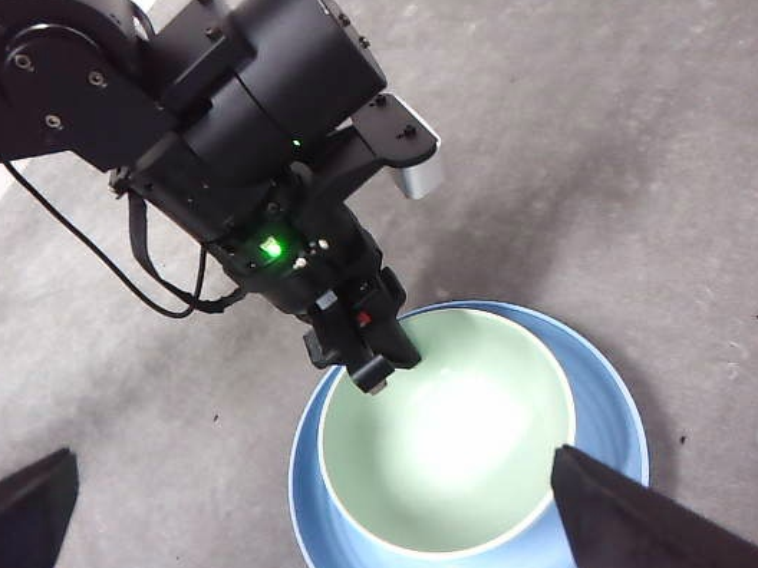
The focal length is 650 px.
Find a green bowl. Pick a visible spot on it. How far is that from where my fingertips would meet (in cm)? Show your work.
Where the fingertips would meet: pixel (319, 467), depth ≈ 12.3 cm
Green bowl: pixel (435, 464), depth ≈ 38.0 cm
Ahead = object depth − fingertip depth = 38.0 − 12.3 = 25.7 cm
Right of the fingertips ≈ 7.0 cm
Down from the fingertips ≈ 5.9 cm
Total distance = √(ahead² + right² + down²) = √(25.7² + 7.0² + 5.9²) = 27.3 cm
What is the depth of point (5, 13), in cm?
20.7
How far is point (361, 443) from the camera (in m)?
0.375
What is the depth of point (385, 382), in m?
0.354
